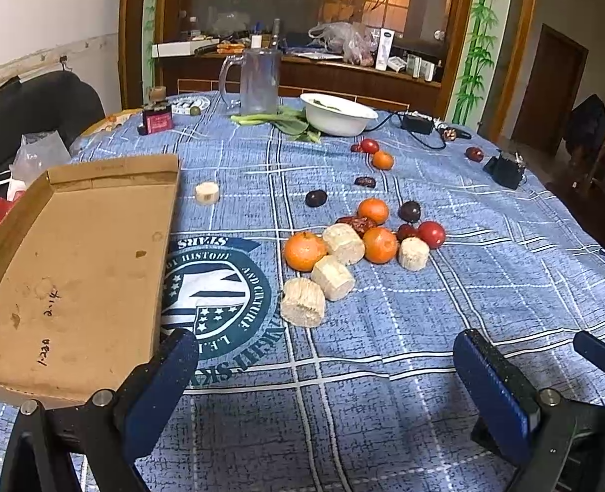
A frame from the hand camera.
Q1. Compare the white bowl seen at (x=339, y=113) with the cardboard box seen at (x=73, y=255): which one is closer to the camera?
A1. the cardboard box

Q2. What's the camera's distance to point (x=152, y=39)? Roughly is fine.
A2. 116 cm

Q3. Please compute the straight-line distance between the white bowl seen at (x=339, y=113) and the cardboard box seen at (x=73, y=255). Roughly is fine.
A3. 45 cm

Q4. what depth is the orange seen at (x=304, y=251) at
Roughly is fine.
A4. 26 cm

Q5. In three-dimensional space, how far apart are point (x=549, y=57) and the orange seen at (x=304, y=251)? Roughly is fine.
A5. 496 cm

